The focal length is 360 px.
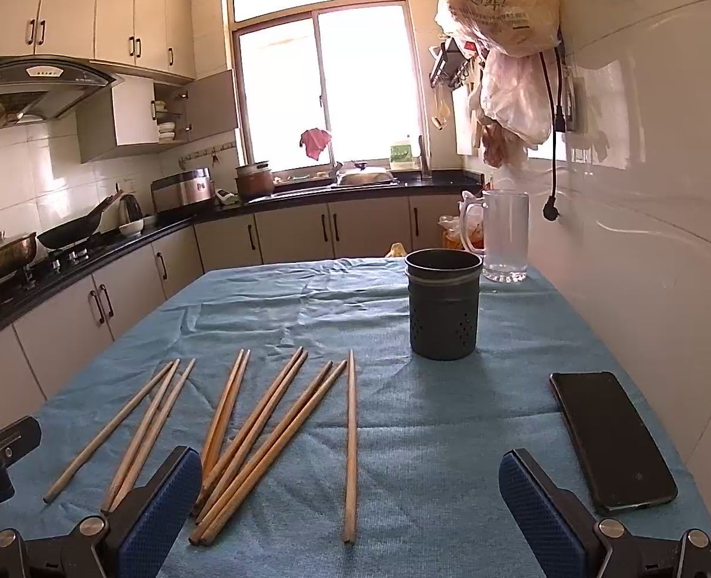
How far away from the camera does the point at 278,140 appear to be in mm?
2155

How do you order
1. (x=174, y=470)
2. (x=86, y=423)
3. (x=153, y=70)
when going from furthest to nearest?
(x=153, y=70), (x=86, y=423), (x=174, y=470)

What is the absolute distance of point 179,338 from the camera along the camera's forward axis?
0.471 meters

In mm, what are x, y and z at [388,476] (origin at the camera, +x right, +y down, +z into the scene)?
(24, 129, 225)

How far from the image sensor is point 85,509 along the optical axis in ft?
0.598

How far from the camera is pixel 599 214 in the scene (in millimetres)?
537

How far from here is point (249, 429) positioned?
280 millimetres

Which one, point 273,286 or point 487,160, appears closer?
point 273,286

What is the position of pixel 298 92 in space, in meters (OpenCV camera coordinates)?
(-0.352, -1.268, 2.035)

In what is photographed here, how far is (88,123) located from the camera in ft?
4.456

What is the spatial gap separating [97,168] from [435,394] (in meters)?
2.148

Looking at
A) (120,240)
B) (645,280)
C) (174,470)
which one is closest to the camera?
(174,470)

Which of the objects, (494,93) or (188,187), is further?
(188,187)

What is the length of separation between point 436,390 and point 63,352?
1.165 meters

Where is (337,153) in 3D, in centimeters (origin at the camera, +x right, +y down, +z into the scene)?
(-10.9, -84.9, 213.3)

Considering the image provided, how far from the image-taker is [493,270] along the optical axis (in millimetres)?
589

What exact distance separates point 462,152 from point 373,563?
1861 millimetres

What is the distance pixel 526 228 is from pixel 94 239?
1.620 meters

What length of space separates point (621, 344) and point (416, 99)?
6.186 ft

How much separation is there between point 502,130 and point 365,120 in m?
1.204

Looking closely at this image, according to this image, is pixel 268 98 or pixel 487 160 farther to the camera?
pixel 268 98

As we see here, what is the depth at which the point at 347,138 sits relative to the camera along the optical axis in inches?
82.41

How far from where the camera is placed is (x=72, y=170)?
1.388 m
